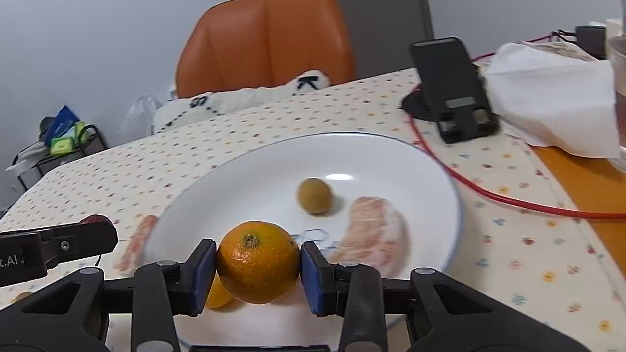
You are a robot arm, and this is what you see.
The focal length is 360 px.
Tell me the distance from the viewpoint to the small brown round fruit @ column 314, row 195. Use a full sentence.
The small brown round fruit @ column 314, row 195 is at a depth of 0.250 metres.

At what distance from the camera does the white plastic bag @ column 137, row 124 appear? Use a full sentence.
Along the camera's viewing axis, the white plastic bag @ column 137, row 124 is 1.604 metres out.

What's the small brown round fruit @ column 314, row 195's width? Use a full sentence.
The width across the small brown round fruit @ column 314, row 195 works out to 0.026 metres.

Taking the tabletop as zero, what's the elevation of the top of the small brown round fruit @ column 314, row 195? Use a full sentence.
The top of the small brown round fruit @ column 314, row 195 is 0.030 metres above the tabletop.

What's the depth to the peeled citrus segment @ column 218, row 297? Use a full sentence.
The peeled citrus segment @ column 218, row 297 appears at a camera distance of 0.198 metres.

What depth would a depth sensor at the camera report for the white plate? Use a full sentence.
The range from the camera to the white plate is 0.293 metres.

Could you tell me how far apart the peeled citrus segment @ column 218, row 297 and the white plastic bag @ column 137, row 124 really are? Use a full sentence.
The actual distance between the peeled citrus segment @ column 218, row 297 and the white plastic bag @ column 137, row 124 is close to 1.534 metres.

